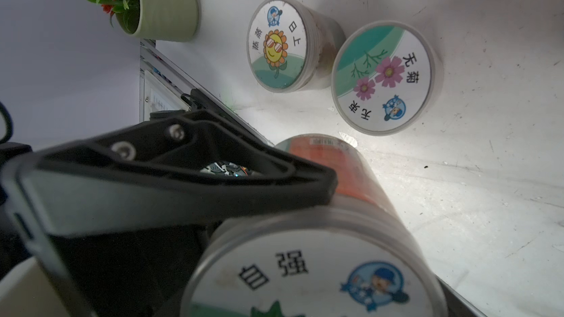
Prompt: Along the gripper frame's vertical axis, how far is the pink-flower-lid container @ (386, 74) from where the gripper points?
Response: 2.4 inches up

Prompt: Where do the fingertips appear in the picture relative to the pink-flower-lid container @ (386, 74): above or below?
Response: below

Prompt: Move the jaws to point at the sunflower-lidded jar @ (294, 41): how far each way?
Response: 0.7 inches left, then 3.2 inches up

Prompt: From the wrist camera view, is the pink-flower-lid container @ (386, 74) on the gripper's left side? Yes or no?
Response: no

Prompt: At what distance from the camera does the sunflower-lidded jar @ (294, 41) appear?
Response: 8.4 inches

